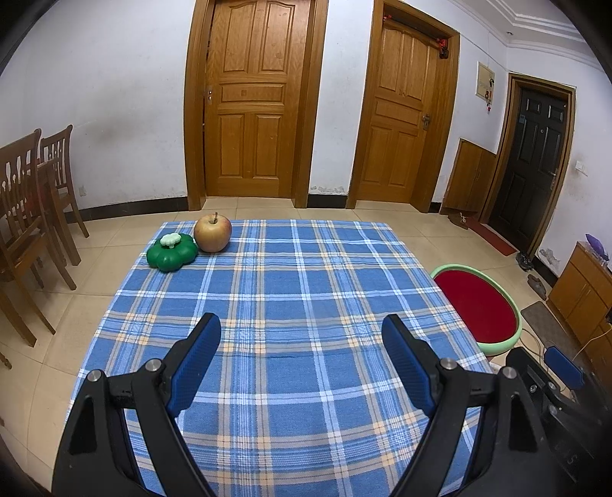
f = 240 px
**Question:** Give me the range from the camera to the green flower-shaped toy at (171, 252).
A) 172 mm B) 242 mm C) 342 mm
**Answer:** C

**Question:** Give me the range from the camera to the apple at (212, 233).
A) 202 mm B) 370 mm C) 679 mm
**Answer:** B

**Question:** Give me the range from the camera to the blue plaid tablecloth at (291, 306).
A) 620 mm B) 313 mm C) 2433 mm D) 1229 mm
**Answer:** B

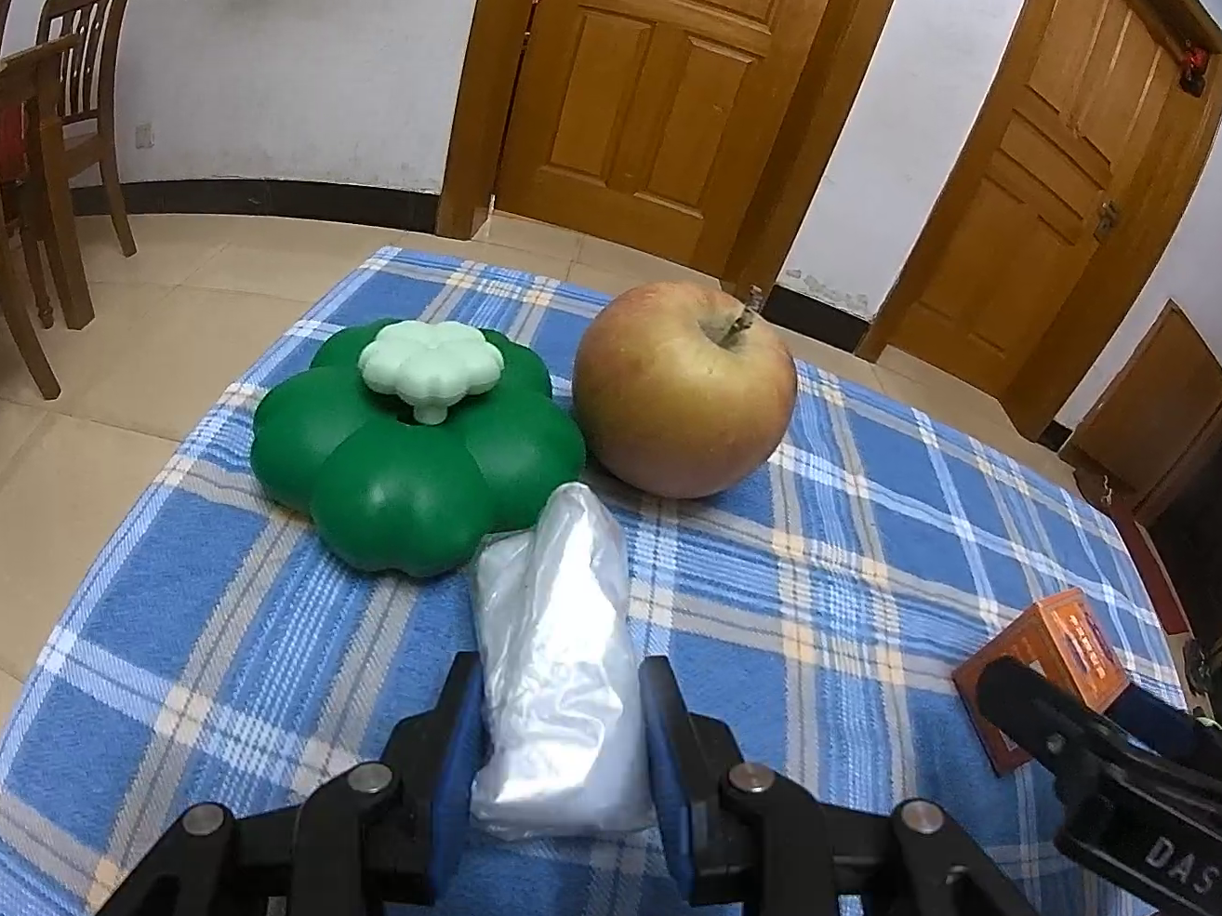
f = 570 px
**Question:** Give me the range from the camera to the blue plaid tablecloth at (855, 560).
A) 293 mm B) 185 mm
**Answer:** B

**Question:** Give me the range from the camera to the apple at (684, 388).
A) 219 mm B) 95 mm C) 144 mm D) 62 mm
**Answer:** C

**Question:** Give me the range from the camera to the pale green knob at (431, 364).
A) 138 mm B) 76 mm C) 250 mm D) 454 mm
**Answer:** A

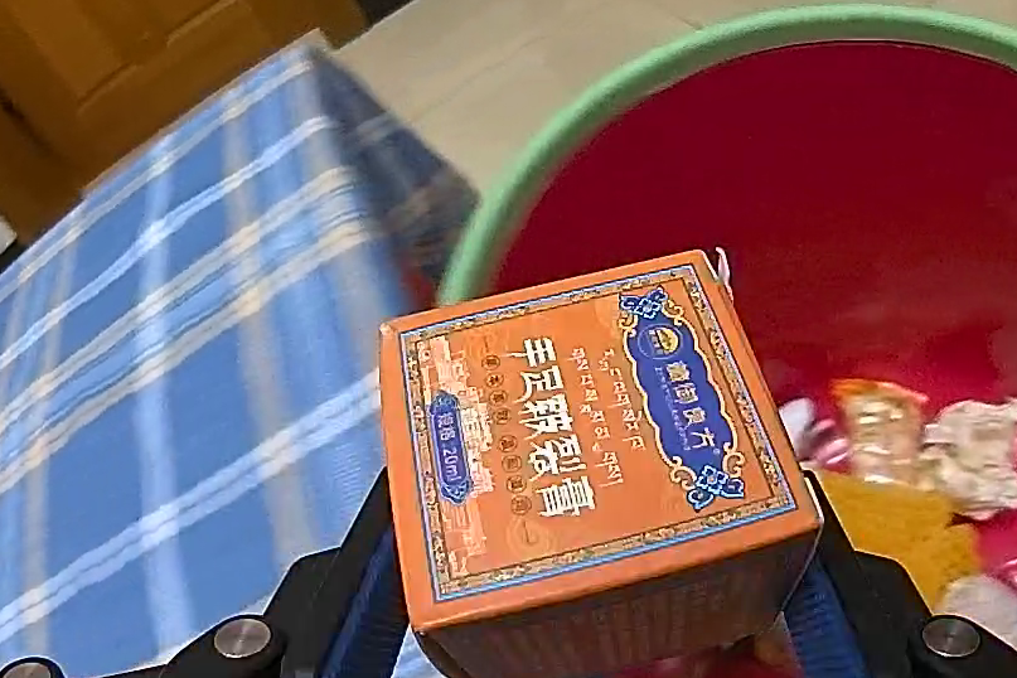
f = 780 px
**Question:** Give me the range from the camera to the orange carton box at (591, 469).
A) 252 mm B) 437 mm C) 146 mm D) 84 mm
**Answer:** D

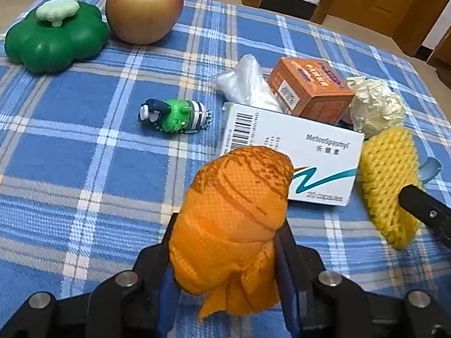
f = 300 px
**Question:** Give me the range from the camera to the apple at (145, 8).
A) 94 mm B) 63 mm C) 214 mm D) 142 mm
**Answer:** C

